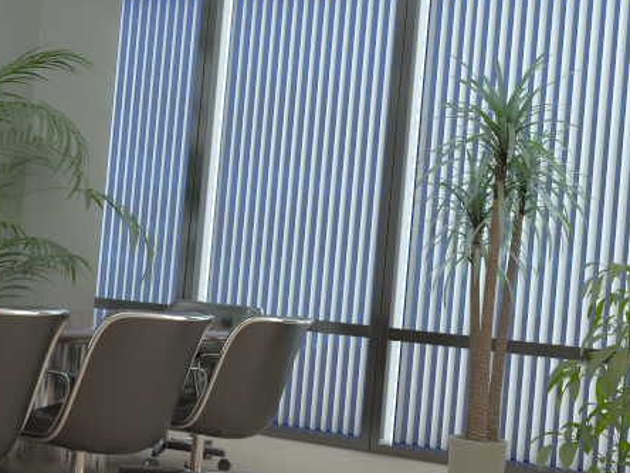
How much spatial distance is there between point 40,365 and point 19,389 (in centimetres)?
13

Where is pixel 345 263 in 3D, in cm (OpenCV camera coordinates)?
(20, 18, 808)

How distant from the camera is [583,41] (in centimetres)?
731

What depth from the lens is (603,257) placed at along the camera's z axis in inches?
282

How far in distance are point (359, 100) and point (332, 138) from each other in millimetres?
309

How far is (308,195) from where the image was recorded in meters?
8.24

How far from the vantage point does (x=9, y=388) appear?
401 centimetres

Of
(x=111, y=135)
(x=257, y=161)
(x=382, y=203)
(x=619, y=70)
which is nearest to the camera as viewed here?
(x=619, y=70)

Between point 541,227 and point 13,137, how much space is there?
326 cm

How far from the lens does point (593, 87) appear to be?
7256mm

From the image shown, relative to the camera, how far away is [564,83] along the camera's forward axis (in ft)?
24.2

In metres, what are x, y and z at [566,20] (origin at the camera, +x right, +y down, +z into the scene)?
(1.49, -1.27, 7.41)

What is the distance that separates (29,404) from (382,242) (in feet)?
12.7

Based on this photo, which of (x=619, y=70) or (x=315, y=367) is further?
(x=315, y=367)

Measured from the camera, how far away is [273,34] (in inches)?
332

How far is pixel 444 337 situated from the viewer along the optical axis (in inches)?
297

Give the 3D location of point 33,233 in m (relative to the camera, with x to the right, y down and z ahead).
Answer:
(-1.86, -0.02, 8.29)

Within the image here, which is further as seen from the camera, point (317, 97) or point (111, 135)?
point (111, 135)

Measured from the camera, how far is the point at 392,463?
24.0 ft

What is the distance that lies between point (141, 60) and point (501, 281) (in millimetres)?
3447

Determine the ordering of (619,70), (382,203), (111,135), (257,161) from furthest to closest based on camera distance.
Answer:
(111,135), (257,161), (382,203), (619,70)

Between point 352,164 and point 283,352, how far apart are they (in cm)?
287
